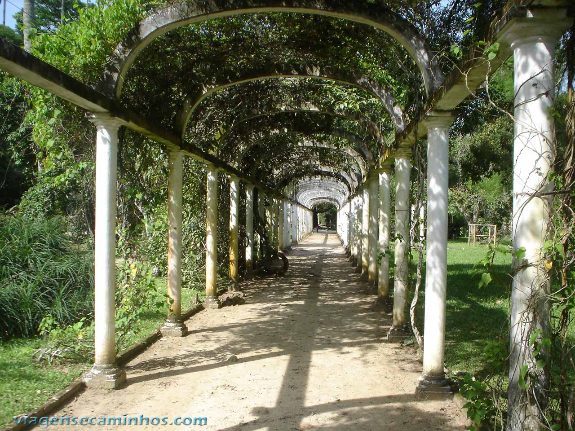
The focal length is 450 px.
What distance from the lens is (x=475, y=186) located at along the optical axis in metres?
26.3

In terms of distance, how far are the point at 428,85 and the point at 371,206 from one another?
6.53 metres

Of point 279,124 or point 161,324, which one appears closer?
point 161,324

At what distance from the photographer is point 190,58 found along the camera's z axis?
603 centimetres

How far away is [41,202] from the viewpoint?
1402cm

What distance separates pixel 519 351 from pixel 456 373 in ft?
7.88

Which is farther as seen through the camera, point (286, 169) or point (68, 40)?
point (286, 169)

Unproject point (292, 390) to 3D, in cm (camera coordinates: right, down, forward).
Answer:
(5, 174, 445)

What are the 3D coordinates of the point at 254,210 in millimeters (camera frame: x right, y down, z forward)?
(-998, -156, 13570)

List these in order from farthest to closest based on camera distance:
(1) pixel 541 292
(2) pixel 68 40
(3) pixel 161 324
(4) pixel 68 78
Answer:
1. (3) pixel 161 324
2. (2) pixel 68 40
3. (4) pixel 68 78
4. (1) pixel 541 292

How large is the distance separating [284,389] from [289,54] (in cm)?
438

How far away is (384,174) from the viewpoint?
28.2 feet

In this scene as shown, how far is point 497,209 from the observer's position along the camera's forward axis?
2516 centimetres

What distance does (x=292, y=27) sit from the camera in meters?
5.67

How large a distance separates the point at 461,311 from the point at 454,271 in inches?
216

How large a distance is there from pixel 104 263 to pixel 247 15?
11.1ft

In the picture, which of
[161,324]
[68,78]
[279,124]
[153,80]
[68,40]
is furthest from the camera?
[279,124]

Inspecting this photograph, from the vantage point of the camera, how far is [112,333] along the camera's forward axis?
179 inches

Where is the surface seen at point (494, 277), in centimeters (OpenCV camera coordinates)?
(135, 40, 294)

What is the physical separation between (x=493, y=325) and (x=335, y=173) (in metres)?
12.5

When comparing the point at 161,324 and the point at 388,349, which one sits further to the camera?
the point at 161,324

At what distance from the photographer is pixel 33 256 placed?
6410 millimetres

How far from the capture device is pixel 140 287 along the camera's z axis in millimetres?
5250
